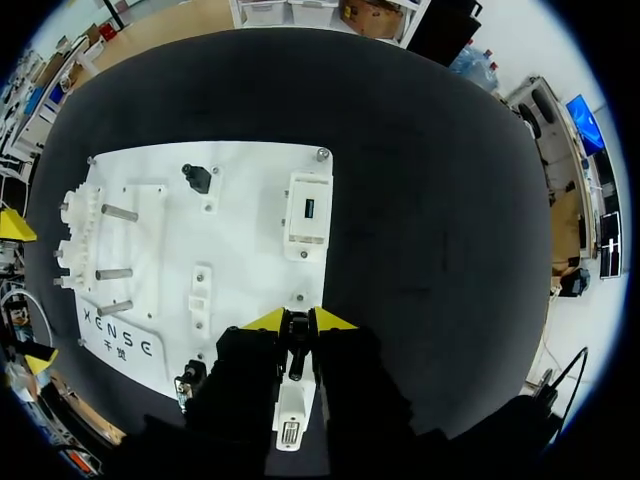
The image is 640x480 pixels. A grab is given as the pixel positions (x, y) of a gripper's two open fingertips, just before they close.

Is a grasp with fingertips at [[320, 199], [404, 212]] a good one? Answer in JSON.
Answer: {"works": false, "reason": "finger_hits_object"}

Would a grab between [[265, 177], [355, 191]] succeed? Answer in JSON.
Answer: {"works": true}

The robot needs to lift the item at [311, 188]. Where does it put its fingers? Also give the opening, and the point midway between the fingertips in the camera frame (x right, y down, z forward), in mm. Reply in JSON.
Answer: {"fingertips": [[271, 211], [342, 215]], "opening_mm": 52, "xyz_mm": [-1, -15, 151]}

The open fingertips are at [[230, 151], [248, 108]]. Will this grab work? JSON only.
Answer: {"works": false, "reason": "misses"}

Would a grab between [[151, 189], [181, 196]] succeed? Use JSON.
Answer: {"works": false, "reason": "misses"}

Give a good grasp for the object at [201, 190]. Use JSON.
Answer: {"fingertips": [[185, 206], [228, 163]]}

